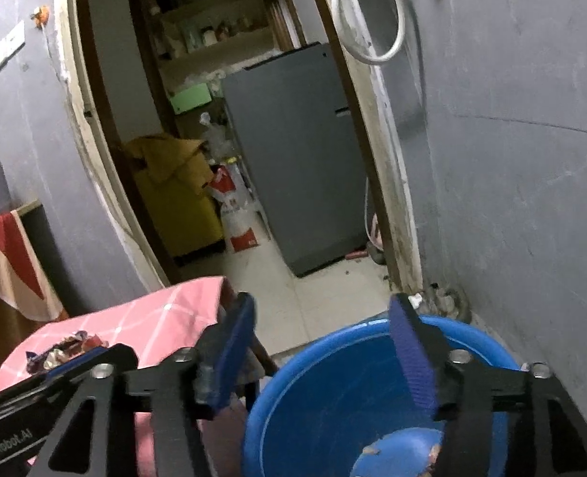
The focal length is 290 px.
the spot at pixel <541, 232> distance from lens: 0.390 m
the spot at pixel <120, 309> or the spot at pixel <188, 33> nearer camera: the spot at pixel <120, 309>
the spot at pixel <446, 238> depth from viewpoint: 0.771 m
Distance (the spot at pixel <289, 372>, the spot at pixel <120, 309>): 0.283 m
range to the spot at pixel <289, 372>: 0.308 m
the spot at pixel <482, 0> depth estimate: 0.282 m
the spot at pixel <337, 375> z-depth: 0.332 m
